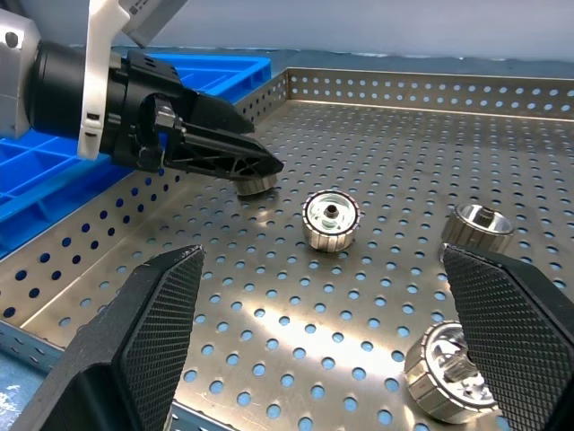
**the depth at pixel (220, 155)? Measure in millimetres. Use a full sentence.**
Pixel (220, 155) is at a depth of 256 mm.

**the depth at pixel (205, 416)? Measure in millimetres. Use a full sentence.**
Pixel (205, 416) is at a depth of 156 mm.

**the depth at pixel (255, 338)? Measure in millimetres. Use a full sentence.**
Pixel (255, 338) is at a depth of 194 mm.

